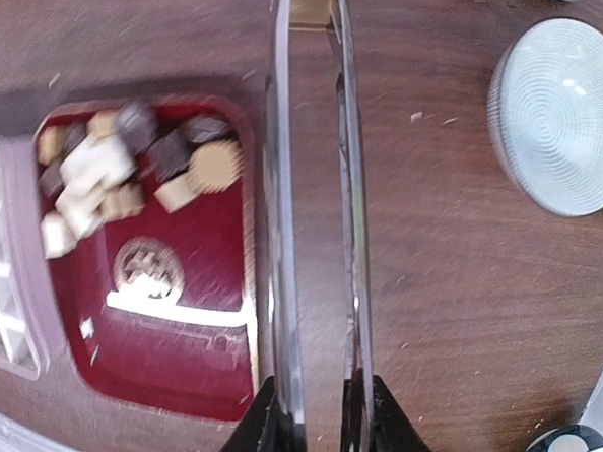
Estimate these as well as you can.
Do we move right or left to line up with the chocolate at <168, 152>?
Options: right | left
left
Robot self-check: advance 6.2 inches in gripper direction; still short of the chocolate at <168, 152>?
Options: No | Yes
No
